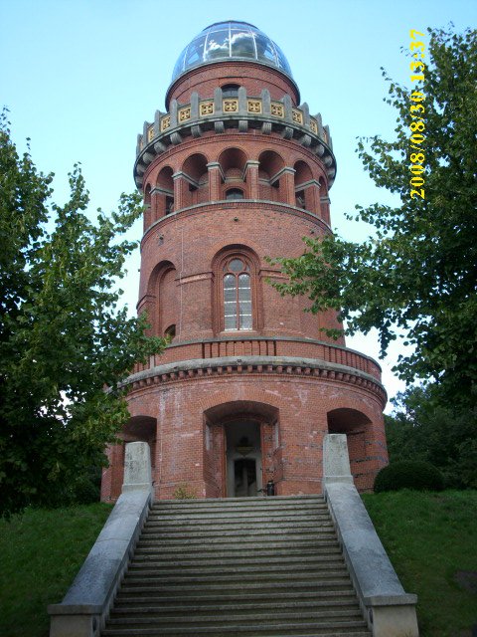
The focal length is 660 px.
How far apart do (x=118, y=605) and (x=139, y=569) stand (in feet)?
3.60

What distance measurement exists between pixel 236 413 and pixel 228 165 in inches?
399

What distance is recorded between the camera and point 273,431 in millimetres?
20406

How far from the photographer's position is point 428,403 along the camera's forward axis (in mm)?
10812

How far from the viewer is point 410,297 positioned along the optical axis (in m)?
11.5

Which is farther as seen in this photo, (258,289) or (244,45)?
(244,45)

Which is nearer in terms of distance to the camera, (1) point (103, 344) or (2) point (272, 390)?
(1) point (103, 344)

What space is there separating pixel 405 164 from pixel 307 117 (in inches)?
555

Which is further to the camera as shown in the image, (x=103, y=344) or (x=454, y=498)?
(x=454, y=498)

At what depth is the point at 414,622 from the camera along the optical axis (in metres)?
9.44

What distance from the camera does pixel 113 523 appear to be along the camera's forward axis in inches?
500

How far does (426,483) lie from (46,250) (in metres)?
11.9

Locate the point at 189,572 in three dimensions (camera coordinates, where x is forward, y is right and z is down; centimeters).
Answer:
(1143, -85, 441)

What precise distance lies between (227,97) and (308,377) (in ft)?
37.8

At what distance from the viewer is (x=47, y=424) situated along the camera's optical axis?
9875 mm

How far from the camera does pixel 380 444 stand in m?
21.8

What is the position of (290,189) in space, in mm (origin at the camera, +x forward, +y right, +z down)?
(24500, 1941, -4789)

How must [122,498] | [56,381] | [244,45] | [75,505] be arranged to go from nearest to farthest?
[56,381] → [122,498] → [75,505] → [244,45]

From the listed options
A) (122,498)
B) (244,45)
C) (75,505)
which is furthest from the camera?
(244,45)

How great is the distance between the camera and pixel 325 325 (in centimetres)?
2345

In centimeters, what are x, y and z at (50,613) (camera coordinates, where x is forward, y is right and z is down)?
(960, -275, 430)

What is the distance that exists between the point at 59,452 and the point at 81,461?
542 millimetres

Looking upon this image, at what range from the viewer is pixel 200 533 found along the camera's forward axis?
42.3ft
